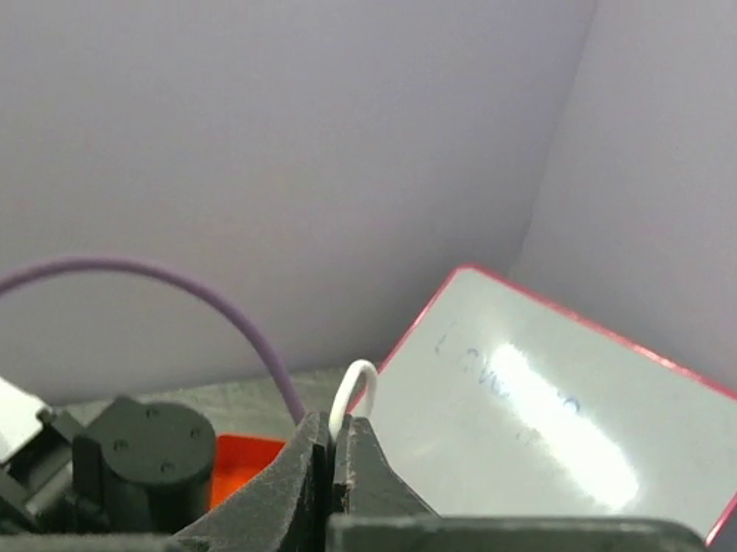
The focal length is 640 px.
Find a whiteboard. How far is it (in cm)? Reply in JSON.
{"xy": [543, 423], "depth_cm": 72.6}
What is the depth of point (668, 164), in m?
0.72
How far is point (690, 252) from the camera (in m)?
0.71
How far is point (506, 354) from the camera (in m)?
0.78
